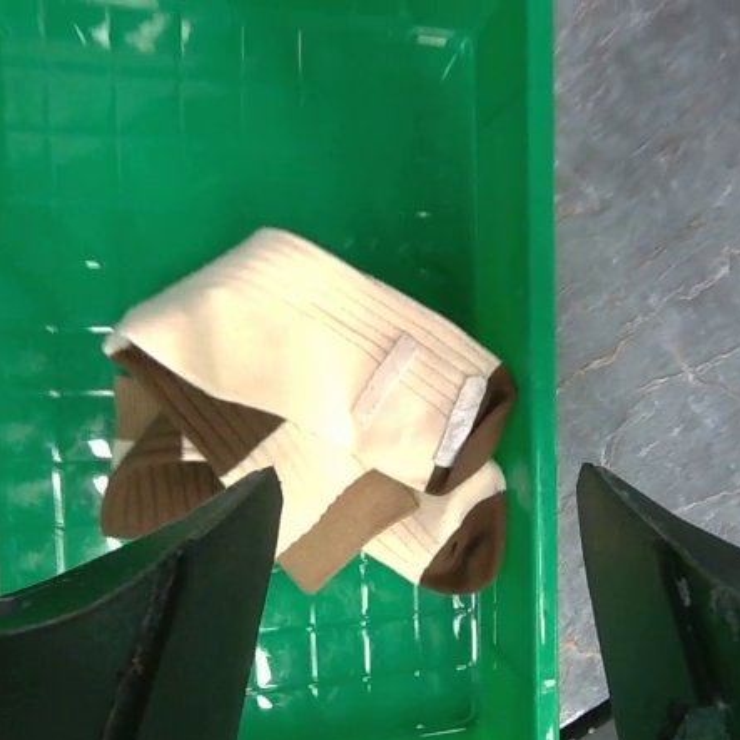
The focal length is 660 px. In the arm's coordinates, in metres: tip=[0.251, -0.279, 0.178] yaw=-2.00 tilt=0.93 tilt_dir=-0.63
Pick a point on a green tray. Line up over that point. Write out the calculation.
Green tray: at (89, 146)
Spot straight below the gripper: (350, 454)
Error right in the picture ~ -0.109 m
Error up in the picture ~ 0.132 m
Picture right, in the arm's axes = (cos(yaw), sin(yaw)) = (cos(-2.00), sin(-2.00)) = (-0.416, -0.909)
Picture up, in the arm's axes = (-sin(yaw), cos(yaw)) = (0.909, -0.416)
Move = error right * picture right + error up * picture up = -0.109 * (-0.416, -0.909) + 0.132 * (0.909, -0.416) = (0.165, 0.044) m
Goal = tip + move = (0.251, -0.279) + (0.165, 0.044) = (0.416, -0.235) m
Distance to move = sqrt(0.165**2 + 0.044**2) = 0.171 m
Lined up before the move (within 0.02 m)? 0.171 >= 0.02, so no
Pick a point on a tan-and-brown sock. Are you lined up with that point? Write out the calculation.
Tan-and-brown sock: at (279, 329)
Spot straight below the gripper: (350, 454)
Error right in the picture ~ -0.031 m
Error up in the picture ~ 0.051 m
Picture right, in the arm's axes = (cos(yaw), sin(yaw)) = (cos(-2.00), sin(-2.00)) = (-0.416, -0.909)
Picture up, in the arm's axes = (-sin(yaw), cos(yaw)) = (0.909, -0.416)
Move = error right * picture right + error up * picture up = -0.031 * (-0.416, -0.909) + 0.051 * (0.909, -0.416) = (0.059, 0.007) m
Goal = tip + move = (0.251, -0.279) + (0.059, 0.007) = (0.310, -0.272) m
Distance to move = sqrt(0.059**2 + 0.007**2) = 0.059 m
Lined up (within 0.02 m)? 0.059 >= 0.02, so no
